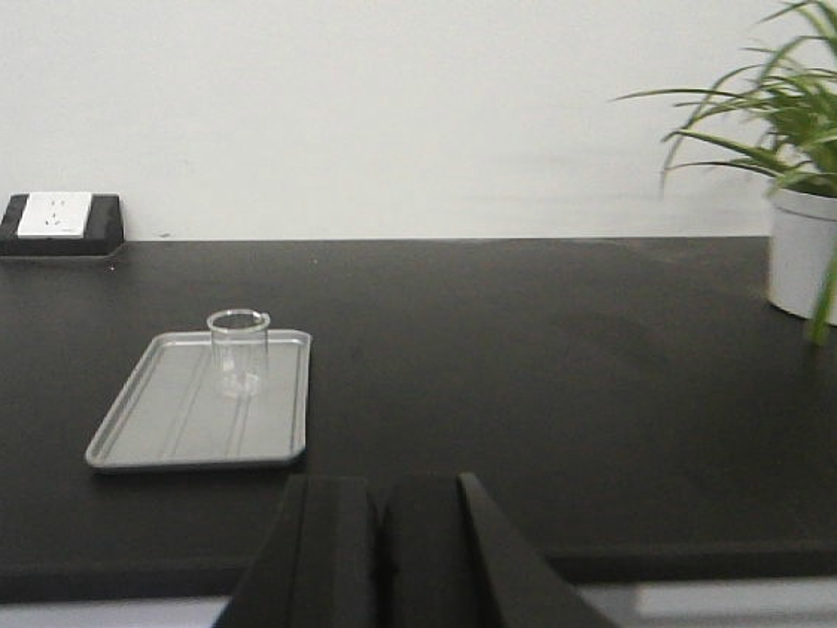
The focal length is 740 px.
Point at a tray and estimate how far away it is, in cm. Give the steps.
Pixel: (163, 432)
Edges: (114, 402), (306, 399)
Size in pixels = √((306 − 114)² + (402 − 399)²) = 192 px
True size ≈ 14.6 cm
Depth = focal length × true size ÷ size in pixels = 740 × 14.6 ÷ 192 = 56.3 cm
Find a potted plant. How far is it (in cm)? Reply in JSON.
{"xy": [803, 179], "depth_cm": 74.1}
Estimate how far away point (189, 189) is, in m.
1.075
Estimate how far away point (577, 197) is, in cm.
111.2
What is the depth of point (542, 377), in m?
0.646
